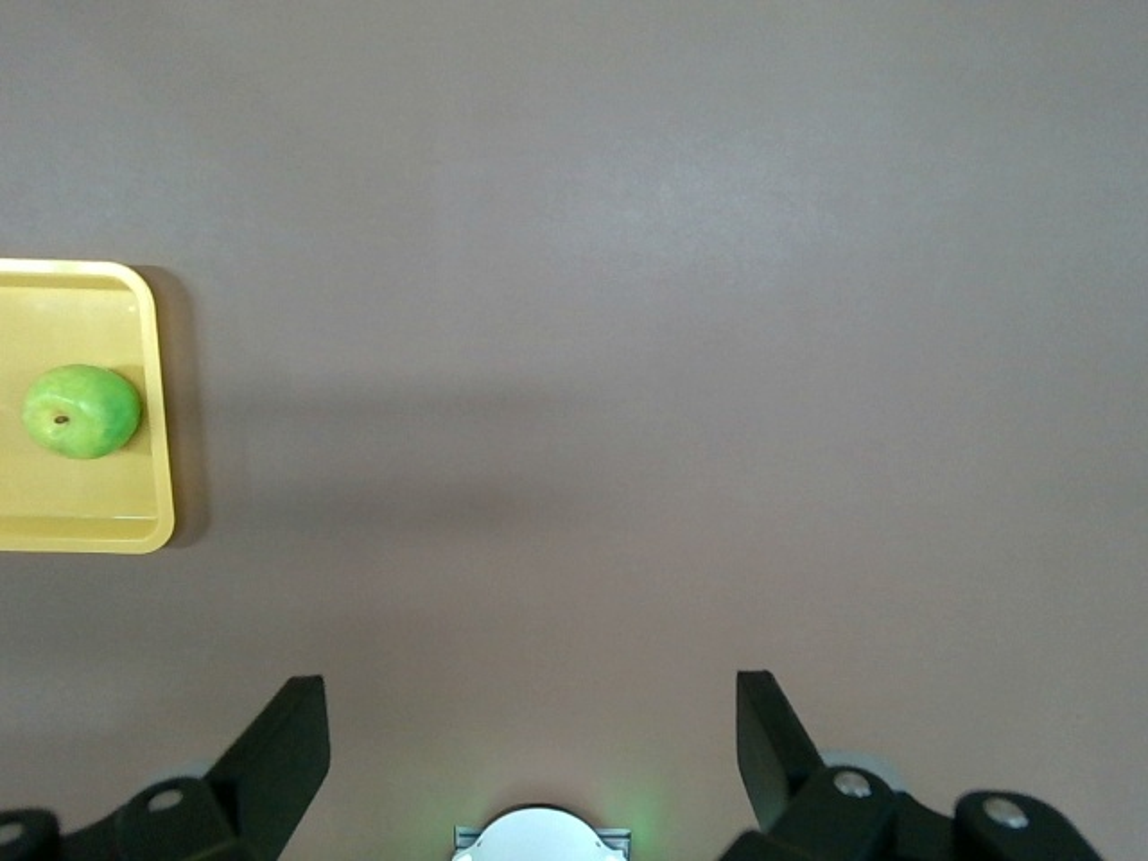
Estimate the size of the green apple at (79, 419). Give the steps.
Real size: about 8.0 cm
Opposite edges: (72, 458), (90, 366)
Size in pixels = sqrt((90 - 72)^2 + (458 - 366)^2) = 94 px
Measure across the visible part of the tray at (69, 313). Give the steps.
Real size: about 26.4 cm
Opposite edges: (86, 262), (86, 551)
Size in pixels = 551 - 262 = 289 px
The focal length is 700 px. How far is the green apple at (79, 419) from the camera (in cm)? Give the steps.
Depth = focal length * real size / size in pixels = 700 * 8.0 / 94 = 59.6 cm
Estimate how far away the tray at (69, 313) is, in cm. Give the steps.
Depth = focal length * real size / size in pixels = 700 * 26.4 / 289 = 63.9 cm
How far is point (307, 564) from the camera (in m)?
0.68
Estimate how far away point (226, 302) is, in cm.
62.1
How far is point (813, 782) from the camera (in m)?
0.11
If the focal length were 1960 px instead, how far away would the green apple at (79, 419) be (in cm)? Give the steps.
Depth = focal length * real size / size in pixels = 1960 * 8.0 / 94 = 166.8 cm
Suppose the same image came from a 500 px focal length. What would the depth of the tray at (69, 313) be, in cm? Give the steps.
Depth = focal length * real size / size in pixels = 500 * 26.4 / 289 = 45.7 cm
